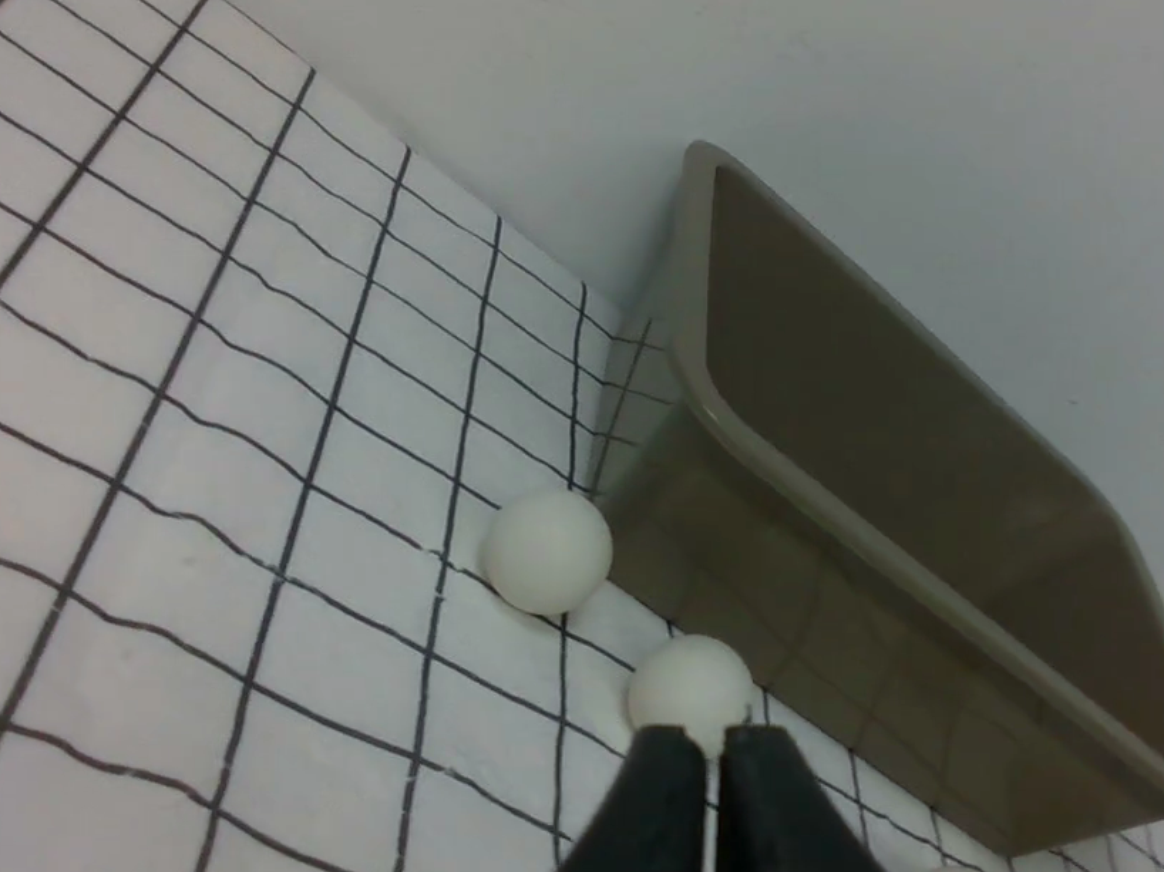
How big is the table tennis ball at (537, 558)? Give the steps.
True size: about 4.0 cm
Edges: (501, 596), (591, 505)
Size in the image = sqrt((591 - 501)^2 + (596 - 505)^2) = 128 px
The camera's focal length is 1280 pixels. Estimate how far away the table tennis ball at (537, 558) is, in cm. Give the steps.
Distance = focal length * true size / size in the image = 1280 * 4.0 / 128 = 40.0 cm
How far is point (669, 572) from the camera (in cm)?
45.0
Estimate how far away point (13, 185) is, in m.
0.369
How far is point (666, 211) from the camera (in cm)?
58.5
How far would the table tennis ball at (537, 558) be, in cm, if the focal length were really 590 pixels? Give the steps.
Distance = focal length * true size / size in the image = 590 * 4.0 / 128 = 18.4 cm
